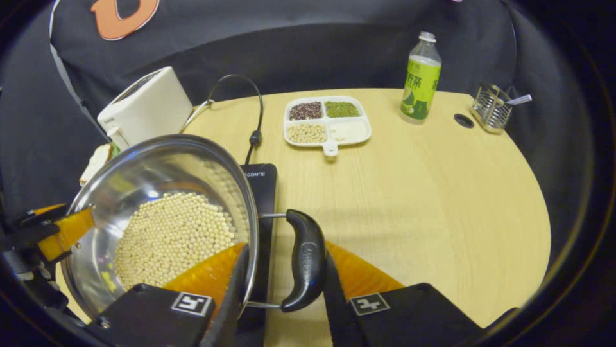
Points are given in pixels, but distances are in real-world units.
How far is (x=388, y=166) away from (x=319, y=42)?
0.410 meters

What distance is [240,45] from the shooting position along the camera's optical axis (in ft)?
1.381

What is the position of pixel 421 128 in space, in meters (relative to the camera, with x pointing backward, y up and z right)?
(-0.367, 0.101, 0.237)

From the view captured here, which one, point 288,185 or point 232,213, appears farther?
point 288,185

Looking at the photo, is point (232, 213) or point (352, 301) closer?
point (352, 301)

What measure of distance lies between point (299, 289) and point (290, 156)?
0.874 ft

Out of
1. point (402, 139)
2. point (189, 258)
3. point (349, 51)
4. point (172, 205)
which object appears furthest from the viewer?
point (349, 51)

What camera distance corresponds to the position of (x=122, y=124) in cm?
23.6

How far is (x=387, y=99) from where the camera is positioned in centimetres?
44.2

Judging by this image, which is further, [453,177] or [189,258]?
[453,177]

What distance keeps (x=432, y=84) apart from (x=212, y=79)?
55.6 centimetres

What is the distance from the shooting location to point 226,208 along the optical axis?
19.1 cm

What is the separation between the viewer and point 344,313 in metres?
0.066

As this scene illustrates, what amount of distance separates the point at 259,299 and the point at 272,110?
407 mm

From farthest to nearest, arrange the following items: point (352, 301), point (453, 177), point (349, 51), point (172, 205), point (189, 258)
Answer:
point (349, 51)
point (453, 177)
point (172, 205)
point (189, 258)
point (352, 301)

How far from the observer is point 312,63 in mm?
489

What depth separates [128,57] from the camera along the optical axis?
33.9cm

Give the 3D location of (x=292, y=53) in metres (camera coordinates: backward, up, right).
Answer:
(-0.462, 0.363, -0.030)

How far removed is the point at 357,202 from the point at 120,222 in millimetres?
329

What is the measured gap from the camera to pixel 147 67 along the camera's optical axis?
39.3 centimetres

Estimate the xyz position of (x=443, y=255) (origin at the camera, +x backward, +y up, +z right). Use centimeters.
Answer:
(-20.8, -12.2, 18.3)

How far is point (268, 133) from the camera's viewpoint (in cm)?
37.9
